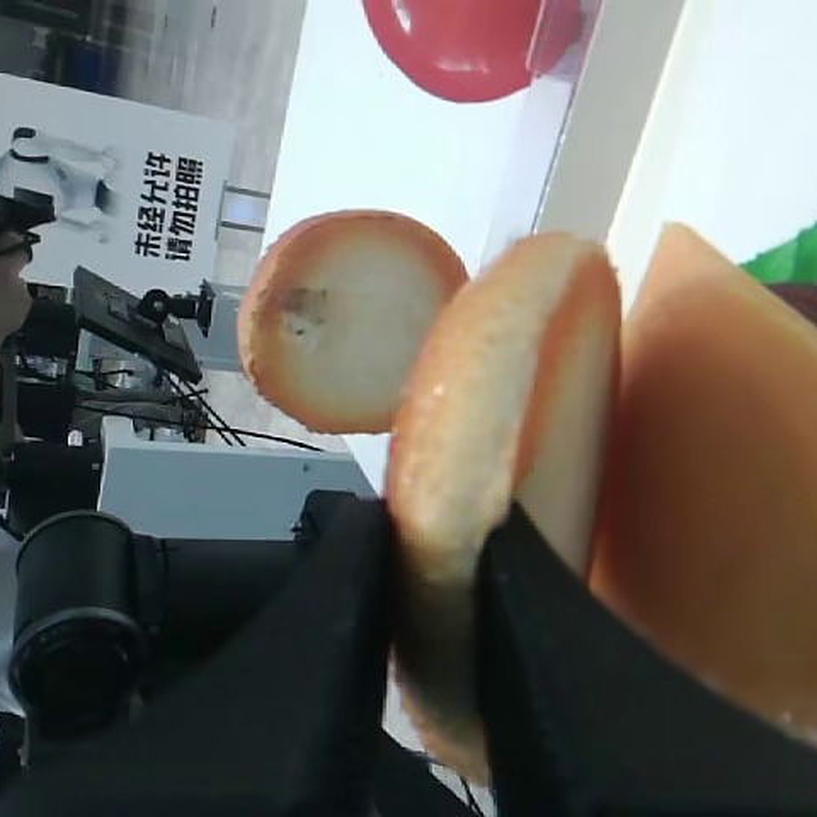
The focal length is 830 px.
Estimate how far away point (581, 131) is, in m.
0.27
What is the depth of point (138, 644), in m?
0.39
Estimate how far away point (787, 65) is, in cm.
22.1
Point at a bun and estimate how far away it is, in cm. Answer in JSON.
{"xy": [344, 298], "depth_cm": 31.9}
